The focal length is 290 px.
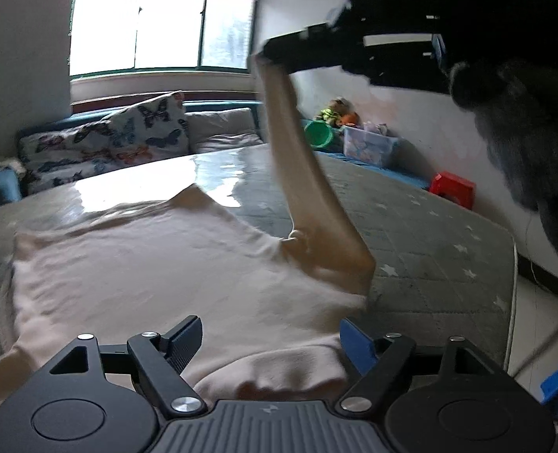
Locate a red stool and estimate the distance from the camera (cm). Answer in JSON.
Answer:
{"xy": [452, 186], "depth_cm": 163.2}

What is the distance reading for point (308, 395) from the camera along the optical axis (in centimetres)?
15.3

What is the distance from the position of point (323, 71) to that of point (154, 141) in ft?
5.407

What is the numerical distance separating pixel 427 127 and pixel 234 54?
2220 mm

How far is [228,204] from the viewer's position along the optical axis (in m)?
0.421

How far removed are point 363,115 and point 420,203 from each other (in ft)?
6.579

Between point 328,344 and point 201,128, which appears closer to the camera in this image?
point 328,344

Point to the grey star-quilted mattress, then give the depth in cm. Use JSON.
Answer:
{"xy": [426, 230], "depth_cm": 41.3}

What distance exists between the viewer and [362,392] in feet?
0.212

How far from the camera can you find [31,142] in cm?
118.6

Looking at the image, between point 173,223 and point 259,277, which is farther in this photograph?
point 173,223

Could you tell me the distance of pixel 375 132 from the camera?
1.983 meters

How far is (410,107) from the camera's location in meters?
1.937

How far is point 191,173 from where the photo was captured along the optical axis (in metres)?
0.544

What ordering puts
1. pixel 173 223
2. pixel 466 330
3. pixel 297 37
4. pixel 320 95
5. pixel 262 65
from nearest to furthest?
1. pixel 297 37
2. pixel 262 65
3. pixel 466 330
4. pixel 173 223
5. pixel 320 95

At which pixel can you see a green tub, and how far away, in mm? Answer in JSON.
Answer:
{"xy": [318, 133], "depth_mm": 2309}

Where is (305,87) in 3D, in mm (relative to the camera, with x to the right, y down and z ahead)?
(259, -1364, 2622)

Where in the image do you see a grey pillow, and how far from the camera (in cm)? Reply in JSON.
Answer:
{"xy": [223, 130], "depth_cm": 205.5}

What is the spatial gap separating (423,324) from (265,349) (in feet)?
0.475

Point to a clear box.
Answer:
(369,147)

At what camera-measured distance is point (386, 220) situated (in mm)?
429

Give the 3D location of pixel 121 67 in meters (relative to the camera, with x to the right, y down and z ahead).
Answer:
(-1.437, -1.521, 2.118)
